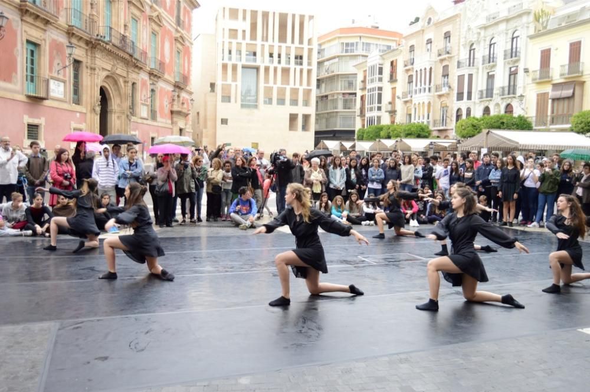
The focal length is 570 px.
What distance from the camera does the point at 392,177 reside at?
16391 millimetres

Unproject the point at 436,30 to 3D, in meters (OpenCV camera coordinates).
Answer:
(13.67, -16.04, 55.16)

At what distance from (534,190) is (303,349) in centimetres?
1196

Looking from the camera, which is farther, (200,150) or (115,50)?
(115,50)

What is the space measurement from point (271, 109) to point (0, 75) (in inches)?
1947

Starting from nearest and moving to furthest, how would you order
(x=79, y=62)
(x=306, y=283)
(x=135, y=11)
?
(x=306, y=283) < (x=79, y=62) < (x=135, y=11)

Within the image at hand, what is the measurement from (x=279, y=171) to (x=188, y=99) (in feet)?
107

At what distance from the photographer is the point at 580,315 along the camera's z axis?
6.67m

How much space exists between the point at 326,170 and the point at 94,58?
1600cm

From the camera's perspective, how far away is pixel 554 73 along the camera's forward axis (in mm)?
40656

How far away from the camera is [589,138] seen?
77.5 ft

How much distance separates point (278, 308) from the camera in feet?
21.8

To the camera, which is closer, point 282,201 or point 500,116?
point 282,201

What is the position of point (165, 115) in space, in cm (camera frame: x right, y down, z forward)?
(-906, -566, 3991)

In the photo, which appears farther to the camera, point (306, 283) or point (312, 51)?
point (312, 51)

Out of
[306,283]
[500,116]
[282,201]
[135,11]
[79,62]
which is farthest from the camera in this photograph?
[500,116]

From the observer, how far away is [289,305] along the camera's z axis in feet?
22.2

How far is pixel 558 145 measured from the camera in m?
22.8

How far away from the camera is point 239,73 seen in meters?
67.7

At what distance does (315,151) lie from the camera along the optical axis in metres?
16.5

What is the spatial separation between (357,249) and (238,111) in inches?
2289

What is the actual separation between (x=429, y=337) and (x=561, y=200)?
3517mm

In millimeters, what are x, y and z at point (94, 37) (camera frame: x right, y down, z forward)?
(-9310, -7355, 26422)
